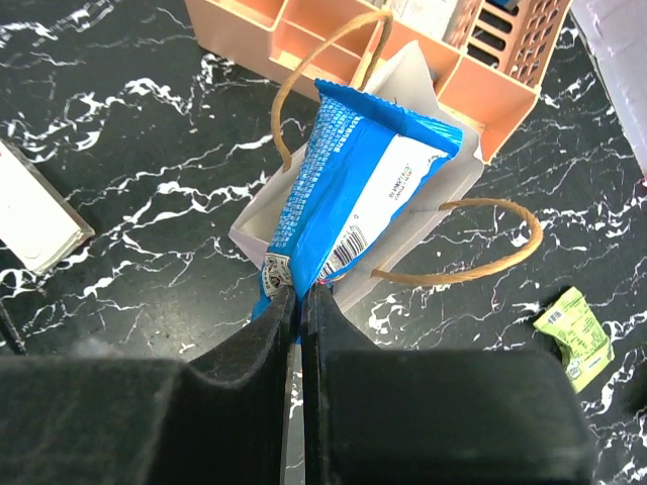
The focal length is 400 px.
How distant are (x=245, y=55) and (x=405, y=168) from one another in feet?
1.01

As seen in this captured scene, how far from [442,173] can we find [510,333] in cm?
27.9

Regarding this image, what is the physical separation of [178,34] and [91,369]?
457 millimetres

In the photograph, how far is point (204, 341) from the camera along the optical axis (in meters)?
0.40

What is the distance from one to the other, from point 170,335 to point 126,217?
0.12m

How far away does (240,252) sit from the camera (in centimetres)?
40.6

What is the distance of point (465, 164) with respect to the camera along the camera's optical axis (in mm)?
235

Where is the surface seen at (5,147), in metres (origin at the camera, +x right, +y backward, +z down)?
(-0.280, -0.345, -0.087)

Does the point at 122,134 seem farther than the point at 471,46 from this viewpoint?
No

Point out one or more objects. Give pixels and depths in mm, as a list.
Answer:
- blue packet (353, 202): 141 mm

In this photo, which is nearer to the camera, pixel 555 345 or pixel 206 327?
pixel 206 327

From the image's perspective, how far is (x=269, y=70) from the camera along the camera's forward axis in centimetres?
40.0

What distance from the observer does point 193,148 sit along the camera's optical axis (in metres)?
0.40

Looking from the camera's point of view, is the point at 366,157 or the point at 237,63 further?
the point at 237,63

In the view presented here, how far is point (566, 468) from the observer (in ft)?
0.10

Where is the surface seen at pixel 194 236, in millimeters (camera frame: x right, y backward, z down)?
(-130, -400, -9)

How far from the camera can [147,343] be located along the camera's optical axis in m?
0.39

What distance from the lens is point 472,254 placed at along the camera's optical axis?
44.5cm
